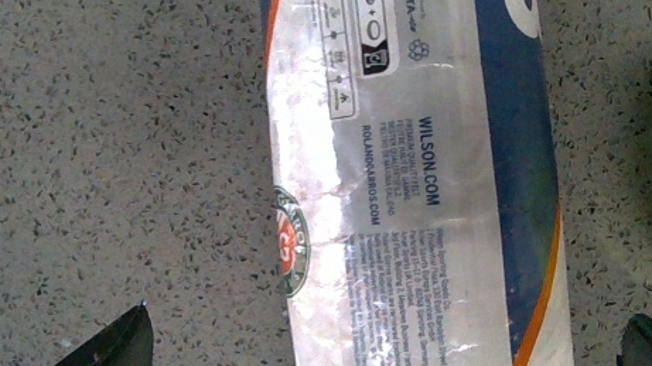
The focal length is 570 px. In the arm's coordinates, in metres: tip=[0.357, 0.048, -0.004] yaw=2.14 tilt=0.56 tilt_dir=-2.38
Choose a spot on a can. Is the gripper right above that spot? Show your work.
Can: at (419, 218)
Spot straight below the gripper: (378, 300)
Offset right in the picture ≈ 0.009 m
Offset up in the picture ≈ 0.019 m
Picture right, in the arm's axes = (cos(yaw), sin(yaw)) = (cos(2.14), sin(2.14)) = (-0.539, 0.842)
Picture up, in the arm's axes = (-sin(yaw), cos(yaw)) = (-0.842, -0.539)
Move = offset right × picture right + offset up × picture up = 0.009 × (-0.539, 0.842) + 0.019 × (-0.842, -0.539) = (-0.021, -0.003) m
Goal = tip + move = (0.357, 0.048) + (-0.021, -0.003) = (0.336, 0.045) m
Length of the move = √((-0.021)² + (-0.003)²) = 0.021 m
Lined up (within 0.02 m)? 0.021 ≥ 0.02, so no
